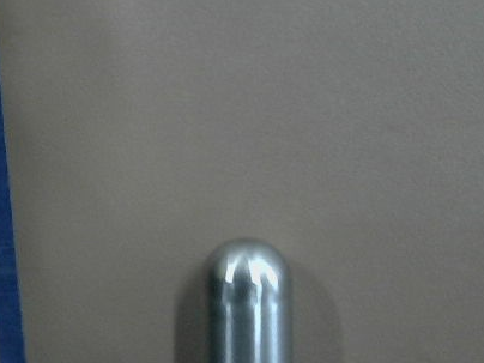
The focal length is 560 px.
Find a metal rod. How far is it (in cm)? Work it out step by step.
Location: (250, 286)
Endpoints: (210, 340), (290, 339)
Span in pixels = sqrt((290 - 210)**2 + (340 - 339)**2) = 80 px
Physical span ~ 2.2 cm
Depth = focal length * physical span / span in pixels = 560 * 2.2 / 80 = 15.4 cm
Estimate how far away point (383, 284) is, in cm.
15.3
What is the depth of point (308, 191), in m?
0.155
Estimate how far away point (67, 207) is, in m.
0.170
